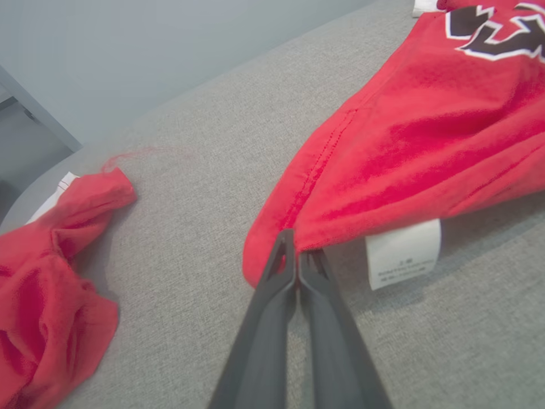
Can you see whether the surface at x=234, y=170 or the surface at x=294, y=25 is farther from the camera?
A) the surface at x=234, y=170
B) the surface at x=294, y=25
B) the surface at x=294, y=25
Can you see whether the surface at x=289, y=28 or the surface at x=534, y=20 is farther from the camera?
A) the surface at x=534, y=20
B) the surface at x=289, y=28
B) the surface at x=289, y=28
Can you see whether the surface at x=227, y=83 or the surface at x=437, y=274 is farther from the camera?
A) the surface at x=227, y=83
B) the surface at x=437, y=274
A) the surface at x=227, y=83
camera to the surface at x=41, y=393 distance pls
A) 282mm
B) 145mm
B) 145mm
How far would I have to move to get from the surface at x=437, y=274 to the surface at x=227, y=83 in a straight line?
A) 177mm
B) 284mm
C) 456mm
B) 284mm
